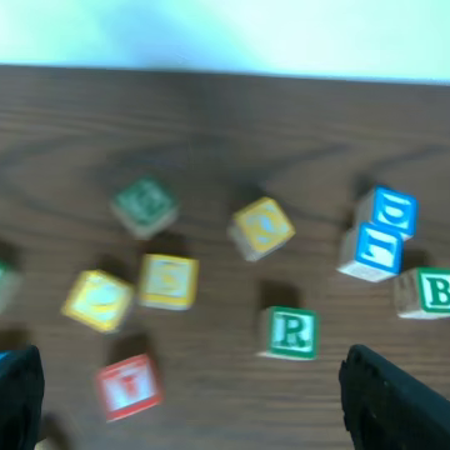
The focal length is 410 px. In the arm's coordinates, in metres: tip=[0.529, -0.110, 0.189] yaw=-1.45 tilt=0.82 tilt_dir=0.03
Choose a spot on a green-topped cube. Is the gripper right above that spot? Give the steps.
Green-topped cube: at (145, 204)
Spot straight below the gripper: (159, 374)
Error right in the picture ≈ -0.014 m
Error up in the picture ≈ 0.107 m
Picture right, in the arm's axes = (cos(yaw), sin(yaw)) = (cos(-1.45), sin(-1.45)) = (0.121, -0.993)
Picture up, in the arm's axes = (-sin(yaw), cos(yaw)) = (0.993, 0.121)
Move = error right × picture right + error up × picture up = -0.014 × (0.121, -0.993) + 0.107 × (0.993, 0.121) = (0.105, 0.027) m
Target = tip + move = (0.529, -0.110) + (0.105, 0.027) = (0.634, -0.083) m
Length of the move = √(0.105² + 0.027²) = 0.108 m
Lined up (within 0.02 m)? 0.108 ≥ 0.02, so no
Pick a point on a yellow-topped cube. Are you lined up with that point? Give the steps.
Yellow-topped cube: at (168, 285)
Spot straight below the gripper: (159, 374)
Error right in the picture ≈ 0.002 m
Error up in the picture ≈ 0.053 m
Picture right, in the arm's axes = (cos(yaw), sin(yaw)) = (cos(-1.45), sin(-1.45)) = (0.121, -0.993)
Picture up, in the arm's axes = (-sin(yaw), cos(yaw)) = (0.993, 0.121)
Move = error right × picture right + error up × picture up = 0.002 × (0.121, -0.993) + 0.053 × (0.993, 0.121) = (0.053, 0.004) m
Target = tip + move = (0.529, -0.110) + (0.053, 0.004) = (0.582, -0.106) m
Length of the move = √(0.053² + 0.004²) = 0.053 m
Lined up (within 0.02 m)? 0.053 ≥ 0.02, so no
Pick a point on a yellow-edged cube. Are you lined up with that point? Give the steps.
Yellow-edged cube: at (259, 230)
Spot straight below the gripper: (159, 374)
Error right in the picture ≈ 0.061 m
Error up in the picture ≈ 0.091 m
Picture right, in the arm's axes = (cos(yaw), sin(yaw)) = (cos(-1.45), sin(-1.45)) = (0.121, -0.993)
Picture up, in the arm's axes = (-sin(yaw), cos(yaw)) = (0.993, 0.121)
Move = error right × picture right + error up × picture up = 0.061 × (0.121, -0.993) + 0.091 × (0.993, 0.121) = (0.098, -0.050) m
Target = tip + move = (0.529, -0.110) + (0.098, -0.050) = (0.627, -0.160) m
Length of the move = √(0.098² + (-0.050)²) = 0.110 m
Lined up (within 0.02 m)? 0.110 ≥ 0.02, so no
